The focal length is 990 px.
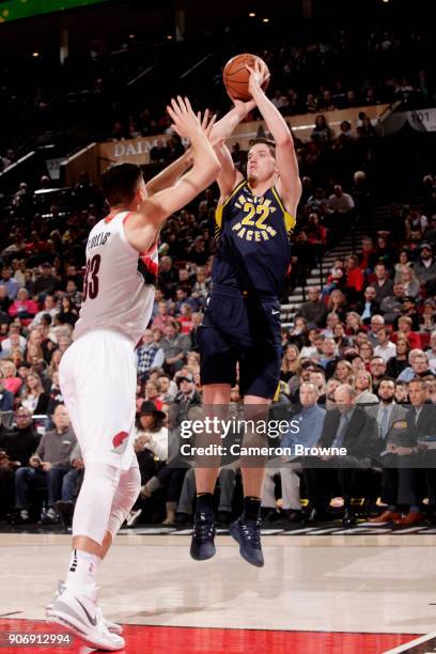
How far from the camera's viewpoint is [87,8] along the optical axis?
22859 millimetres

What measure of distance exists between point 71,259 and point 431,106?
25.3 feet

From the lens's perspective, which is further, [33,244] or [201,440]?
[33,244]

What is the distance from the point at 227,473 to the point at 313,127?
12.9 m

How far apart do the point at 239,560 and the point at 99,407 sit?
3493mm

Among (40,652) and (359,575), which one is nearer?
(40,652)

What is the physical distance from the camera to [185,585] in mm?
6352

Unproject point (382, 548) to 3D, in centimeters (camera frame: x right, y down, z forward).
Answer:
(133, 180, 806)

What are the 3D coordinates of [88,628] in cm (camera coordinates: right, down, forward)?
(-55, 127, 418)

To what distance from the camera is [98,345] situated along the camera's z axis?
4633 mm

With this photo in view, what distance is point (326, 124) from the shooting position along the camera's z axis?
20.2 metres

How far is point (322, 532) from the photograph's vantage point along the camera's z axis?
9195 mm

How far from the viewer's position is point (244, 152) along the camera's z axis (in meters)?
20.1

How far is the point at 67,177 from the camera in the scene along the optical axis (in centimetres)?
2528

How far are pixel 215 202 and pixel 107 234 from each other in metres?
14.9

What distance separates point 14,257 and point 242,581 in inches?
603

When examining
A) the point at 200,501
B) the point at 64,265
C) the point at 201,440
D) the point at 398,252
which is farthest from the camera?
the point at 64,265

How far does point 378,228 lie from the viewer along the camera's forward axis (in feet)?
55.0

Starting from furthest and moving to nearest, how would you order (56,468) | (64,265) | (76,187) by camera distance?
(76,187), (64,265), (56,468)

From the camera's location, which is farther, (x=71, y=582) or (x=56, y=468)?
(x=56, y=468)

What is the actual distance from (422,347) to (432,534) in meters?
3.77

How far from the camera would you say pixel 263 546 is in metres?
8.42

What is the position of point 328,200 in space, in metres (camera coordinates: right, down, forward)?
(1.94, -2.22, 17.44)
